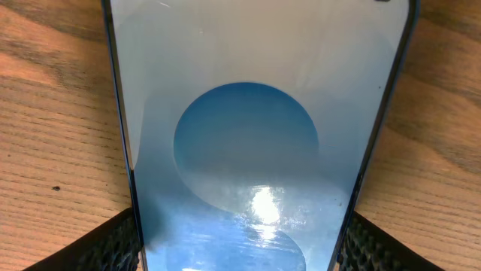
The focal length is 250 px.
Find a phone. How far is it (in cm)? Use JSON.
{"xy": [254, 79], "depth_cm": 6.7}
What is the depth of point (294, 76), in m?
0.066
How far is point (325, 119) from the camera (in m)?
0.071
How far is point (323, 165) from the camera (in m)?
0.077
